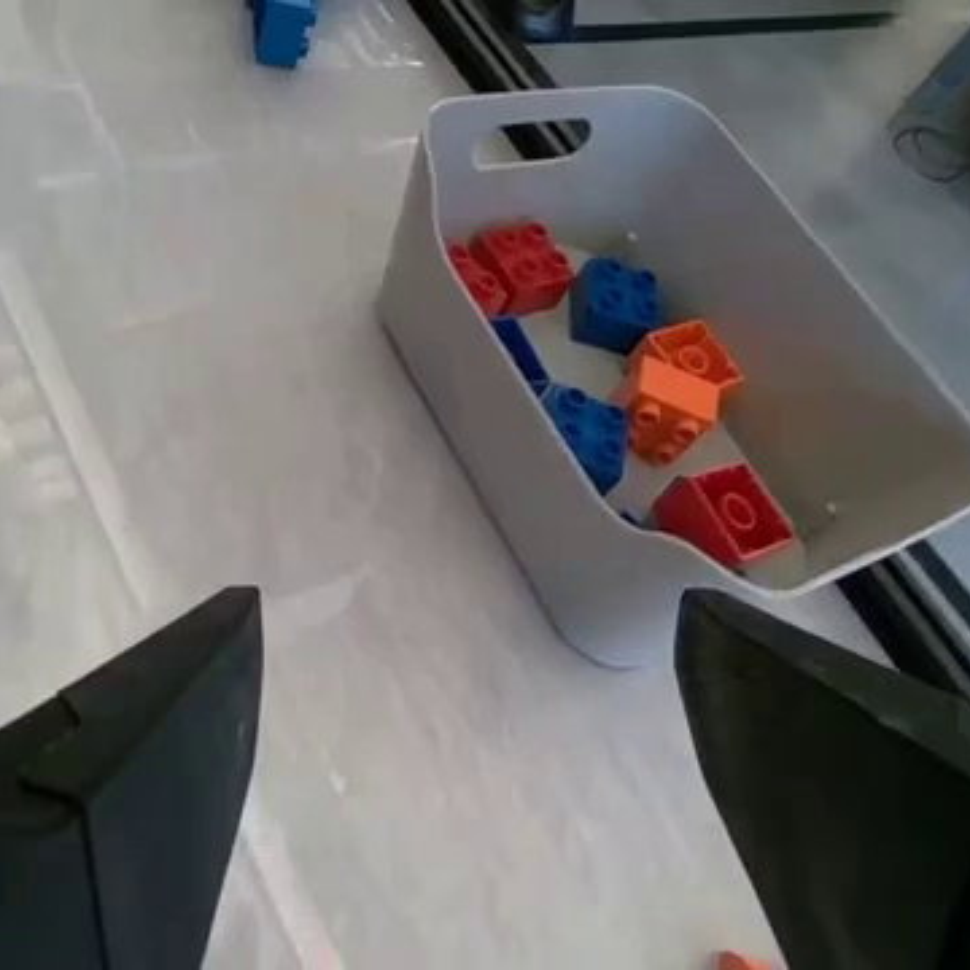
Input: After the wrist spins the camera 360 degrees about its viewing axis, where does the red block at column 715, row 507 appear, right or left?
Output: right
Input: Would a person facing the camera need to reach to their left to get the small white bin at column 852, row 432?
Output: yes
